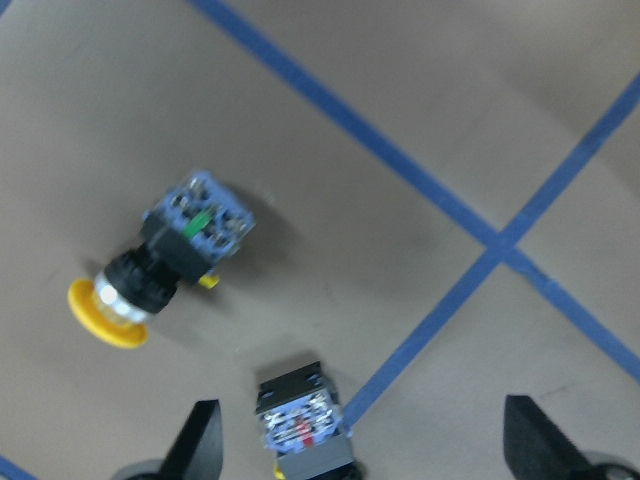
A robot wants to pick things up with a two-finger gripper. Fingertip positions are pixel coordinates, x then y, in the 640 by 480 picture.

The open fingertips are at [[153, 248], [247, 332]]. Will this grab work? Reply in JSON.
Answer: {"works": false, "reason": "finger_hits_object"}

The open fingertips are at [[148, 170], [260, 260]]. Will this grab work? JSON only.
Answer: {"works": true}

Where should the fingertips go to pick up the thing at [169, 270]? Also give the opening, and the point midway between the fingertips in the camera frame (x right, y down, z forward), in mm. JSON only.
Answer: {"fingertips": [[124, 204], [220, 292]], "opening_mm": 55, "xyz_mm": [-65, 3, 202]}

